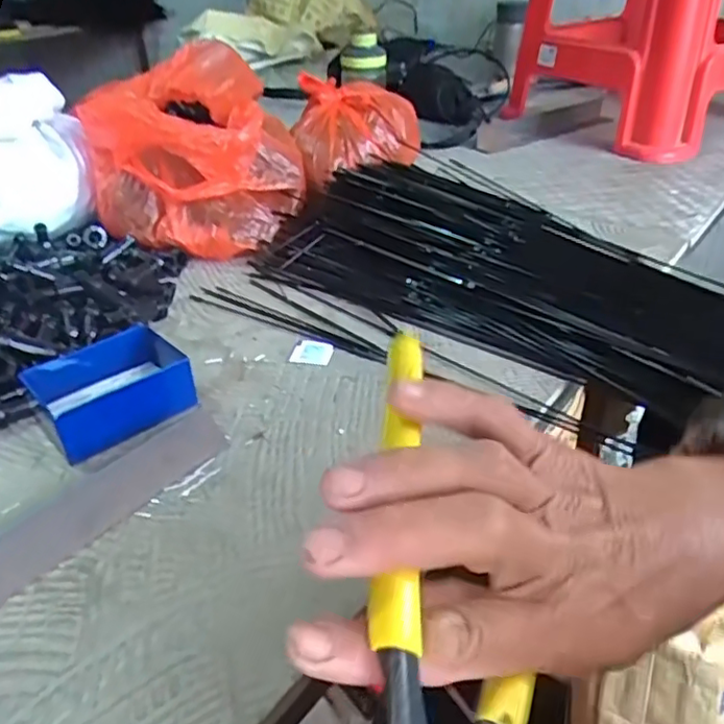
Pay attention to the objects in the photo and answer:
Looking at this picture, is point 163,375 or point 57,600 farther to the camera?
point 163,375

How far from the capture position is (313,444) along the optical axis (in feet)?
1.607

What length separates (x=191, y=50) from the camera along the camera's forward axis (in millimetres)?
1001

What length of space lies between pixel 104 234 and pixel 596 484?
73.2cm

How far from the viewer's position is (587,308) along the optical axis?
1.920 feet

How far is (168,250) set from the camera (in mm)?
770

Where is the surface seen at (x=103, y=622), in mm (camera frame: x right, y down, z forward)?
(-147, 149, 367)

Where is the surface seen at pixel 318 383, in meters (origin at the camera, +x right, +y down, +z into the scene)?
(-0.038, 0.019, 0.559)

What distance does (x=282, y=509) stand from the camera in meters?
0.431

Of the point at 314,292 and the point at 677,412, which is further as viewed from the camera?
the point at 314,292

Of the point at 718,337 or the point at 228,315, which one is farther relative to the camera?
the point at 228,315

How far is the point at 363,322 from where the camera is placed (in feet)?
2.090

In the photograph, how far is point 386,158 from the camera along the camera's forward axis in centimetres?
90.9

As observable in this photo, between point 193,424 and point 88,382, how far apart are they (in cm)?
12.4

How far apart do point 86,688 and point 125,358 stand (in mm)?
284

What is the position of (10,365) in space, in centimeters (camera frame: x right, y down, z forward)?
(-28.6, 0.3, 52.3)

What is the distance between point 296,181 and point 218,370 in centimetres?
34.3

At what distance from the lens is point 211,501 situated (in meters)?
0.441

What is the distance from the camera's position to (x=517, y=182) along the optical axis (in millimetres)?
1039

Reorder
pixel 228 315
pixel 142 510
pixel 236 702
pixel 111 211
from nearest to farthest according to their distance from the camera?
1. pixel 236 702
2. pixel 142 510
3. pixel 228 315
4. pixel 111 211

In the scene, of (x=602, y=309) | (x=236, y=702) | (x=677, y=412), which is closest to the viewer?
(x=236, y=702)

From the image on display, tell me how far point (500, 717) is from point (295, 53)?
2.216 m

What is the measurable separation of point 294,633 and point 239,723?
0.192 m
